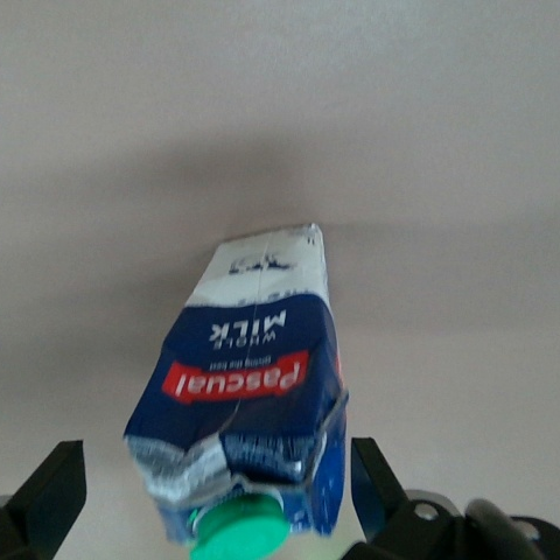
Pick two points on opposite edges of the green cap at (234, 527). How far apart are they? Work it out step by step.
True size ≈ 3.1 cm
Edge pixels: (197, 527), (288, 527)
Apparent size = 288 − 197 = 91 px
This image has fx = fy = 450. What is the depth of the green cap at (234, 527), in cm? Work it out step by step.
Distance = focal length × true size ÷ apparent size = 450 × 3.1 ÷ 91 = 15.3 cm
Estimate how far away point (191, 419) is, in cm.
15.4
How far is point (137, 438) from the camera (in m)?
0.15
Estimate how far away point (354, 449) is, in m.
0.14
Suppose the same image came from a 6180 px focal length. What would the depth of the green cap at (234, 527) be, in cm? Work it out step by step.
Distance = focal length × true size ÷ apparent size = 6180 × 3.1 ÷ 91 = 210.5 cm
